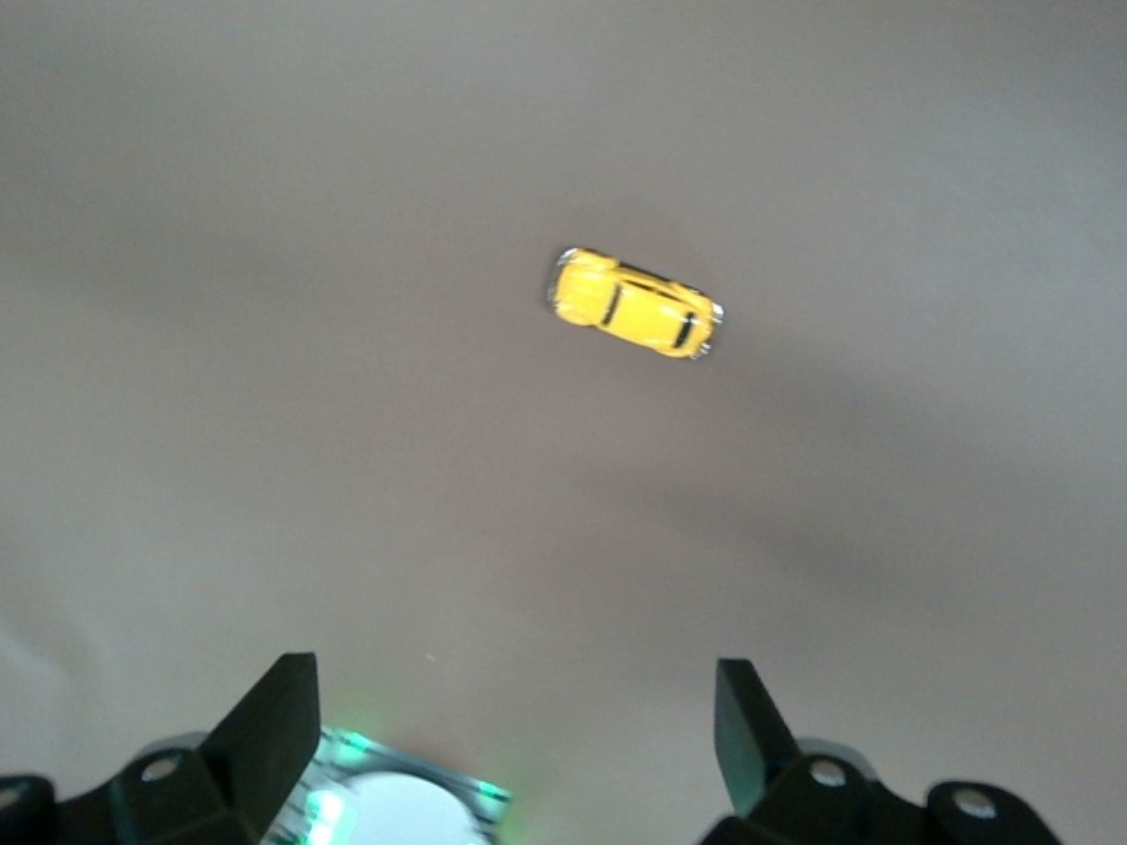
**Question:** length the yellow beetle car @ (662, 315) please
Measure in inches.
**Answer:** 4.4 inches

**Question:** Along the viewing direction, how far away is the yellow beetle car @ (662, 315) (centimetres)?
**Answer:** 43.1 centimetres

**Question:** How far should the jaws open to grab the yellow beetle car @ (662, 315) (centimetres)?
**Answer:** 4.5 centimetres

